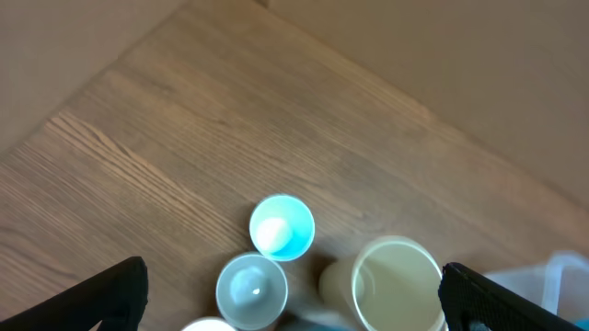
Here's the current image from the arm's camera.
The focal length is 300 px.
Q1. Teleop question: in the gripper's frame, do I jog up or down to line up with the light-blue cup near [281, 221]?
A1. Down.

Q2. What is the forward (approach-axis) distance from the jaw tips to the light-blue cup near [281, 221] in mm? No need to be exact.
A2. 263 millimetres.

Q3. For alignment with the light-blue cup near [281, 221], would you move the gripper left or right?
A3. Left.

